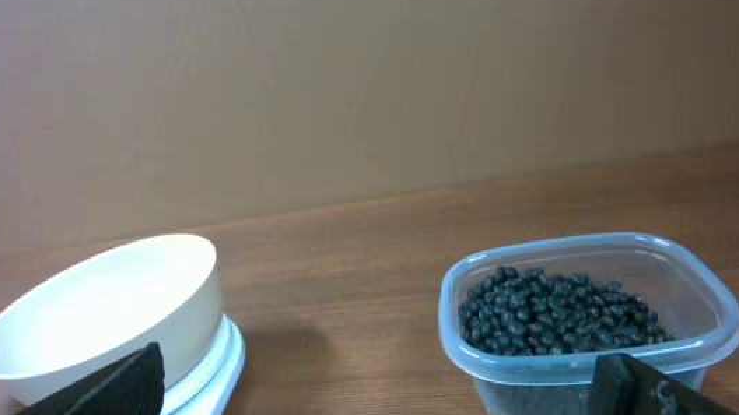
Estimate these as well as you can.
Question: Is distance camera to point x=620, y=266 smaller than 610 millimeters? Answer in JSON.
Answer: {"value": true}

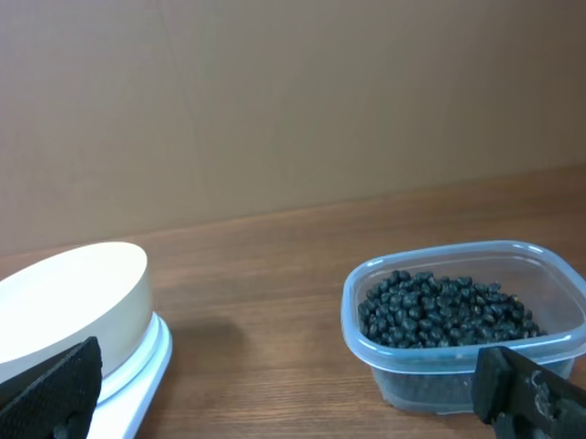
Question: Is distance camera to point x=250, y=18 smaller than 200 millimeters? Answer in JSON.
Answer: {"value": false}

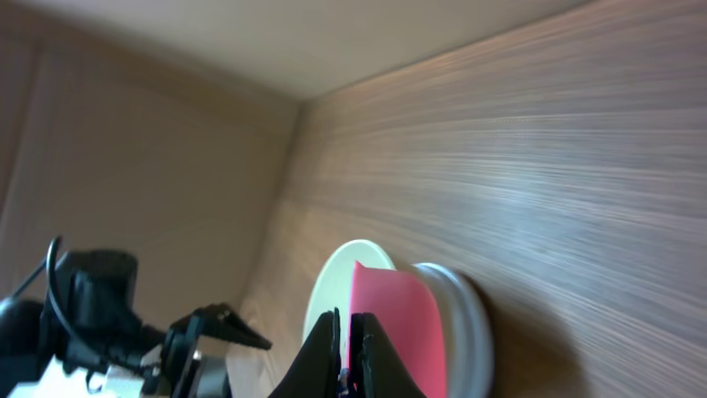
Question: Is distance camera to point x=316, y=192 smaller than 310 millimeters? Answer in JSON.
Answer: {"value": false}

